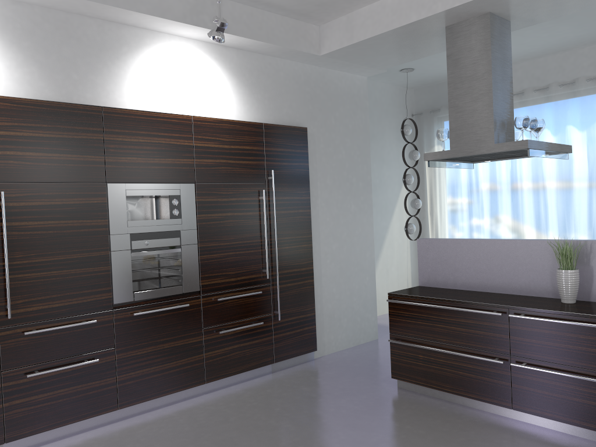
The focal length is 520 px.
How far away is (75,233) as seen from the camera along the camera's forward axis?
3.89 metres

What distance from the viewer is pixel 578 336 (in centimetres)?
341

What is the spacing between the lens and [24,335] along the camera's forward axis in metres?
3.64

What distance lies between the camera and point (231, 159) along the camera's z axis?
4845 millimetres

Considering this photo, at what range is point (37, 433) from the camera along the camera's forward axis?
145 inches

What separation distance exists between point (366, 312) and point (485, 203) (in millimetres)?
2643

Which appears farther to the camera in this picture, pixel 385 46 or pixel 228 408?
pixel 385 46

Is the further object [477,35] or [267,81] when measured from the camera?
[267,81]

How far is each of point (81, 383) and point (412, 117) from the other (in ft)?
20.8

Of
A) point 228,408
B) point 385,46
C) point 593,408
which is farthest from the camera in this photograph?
point 385,46

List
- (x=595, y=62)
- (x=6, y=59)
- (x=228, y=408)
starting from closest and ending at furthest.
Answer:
(x=6, y=59)
(x=228, y=408)
(x=595, y=62)

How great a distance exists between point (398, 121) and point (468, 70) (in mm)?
3630

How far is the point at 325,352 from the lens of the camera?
18.8 ft

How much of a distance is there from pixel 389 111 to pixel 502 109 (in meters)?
3.60

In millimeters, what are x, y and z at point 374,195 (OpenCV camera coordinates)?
(1138, -420, 7678)

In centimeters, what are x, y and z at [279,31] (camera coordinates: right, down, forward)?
(-18, -184, 494)

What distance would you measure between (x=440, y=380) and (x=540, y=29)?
4.04 metres

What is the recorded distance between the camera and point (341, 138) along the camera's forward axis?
5957 mm

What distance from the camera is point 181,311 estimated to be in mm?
4472

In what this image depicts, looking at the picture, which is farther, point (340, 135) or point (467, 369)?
point (340, 135)

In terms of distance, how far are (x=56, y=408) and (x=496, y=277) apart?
3576 millimetres

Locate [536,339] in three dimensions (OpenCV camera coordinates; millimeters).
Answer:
(1668, 813, 3613)

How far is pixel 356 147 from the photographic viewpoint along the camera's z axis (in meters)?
6.12
